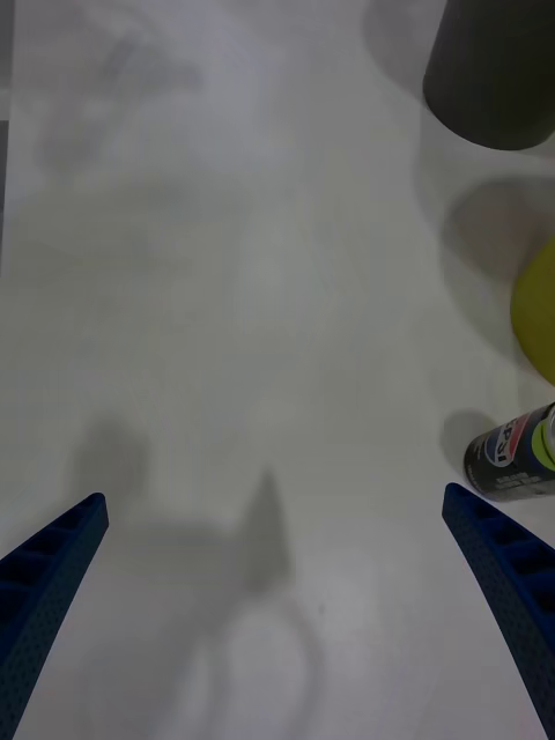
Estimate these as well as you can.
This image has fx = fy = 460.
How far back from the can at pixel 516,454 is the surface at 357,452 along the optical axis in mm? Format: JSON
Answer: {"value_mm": 60}
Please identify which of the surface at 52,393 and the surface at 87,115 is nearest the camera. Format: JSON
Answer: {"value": "surface at 52,393"}
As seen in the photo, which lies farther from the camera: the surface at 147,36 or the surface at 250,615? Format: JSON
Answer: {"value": "surface at 147,36"}
